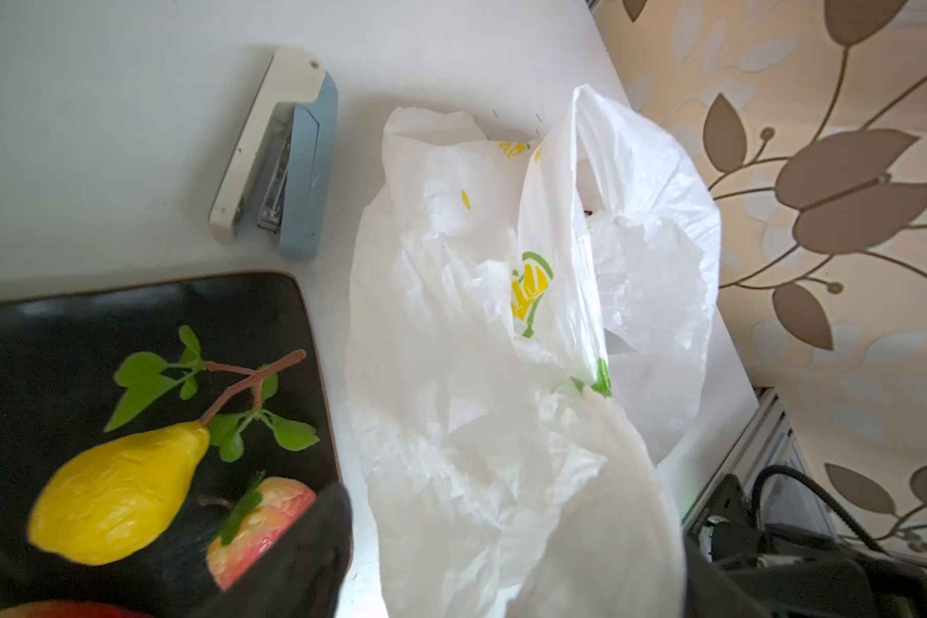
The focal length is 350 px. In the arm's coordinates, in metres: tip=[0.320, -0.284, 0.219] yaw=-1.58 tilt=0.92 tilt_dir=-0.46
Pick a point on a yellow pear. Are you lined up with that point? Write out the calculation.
Yellow pear: pixel (112, 497)
Where the gripper would land if lowered straight down: (347, 465)
Gap right in the picture ≈ -0.111 m
Gap up in the picture ≈ -0.006 m
Picture right, in the arm's axes = (cos(yaw), sin(yaw)) = (cos(-1.58), sin(-1.58)) = (-0.009, -1.000)
Picture up, in the arm's axes = (-sin(yaw), cos(yaw)) = (1.000, -0.009)
Move = gap right * picture right + gap up * picture up = -0.111 * (-0.009, -1.000) + (-0.006) * (1.000, -0.009) = (-0.005, 0.111) m
Target = tip + move = (0.320, -0.284) + (-0.005, 0.111) = (0.315, -0.173) m
Distance to move = sqrt((-0.005)^2 + 0.111^2) = 0.111 m
Lined up (within 0.02 m)? 0.111 >= 0.02, so no
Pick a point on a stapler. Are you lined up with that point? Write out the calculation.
Stapler: pixel (277, 175)
Where the gripper would land if lowered straight down: (347, 465)
Gap right in the picture ≈ -0.077 m
Gap up in the picture ≈ 0.187 m
Picture right, in the arm's axes = (cos(yaw), sin(yaw)) = (cos(-1.58), sin(-1.58)) = (-0.009, -1.000)
Picture up, in the arm's axes = (-sin(yaw), cos(yaw)) = (1.000, -0.009)
Move = gap right * picture right + gap up * picture up = -0.077 * (-0.009, -1.000) + 0.187 * (1.000, -0.009) = (0.188, 0.075) m
Target = tip + move = (0.320, -0.284) + (0.188, 0.075) = (0.508, -0.209) m
Distance to move = sqrt(0.188^2 + 0.075^2) = 0.202 m
Lined up (within 0.02 m)? 0.202 >= 0.02, so no
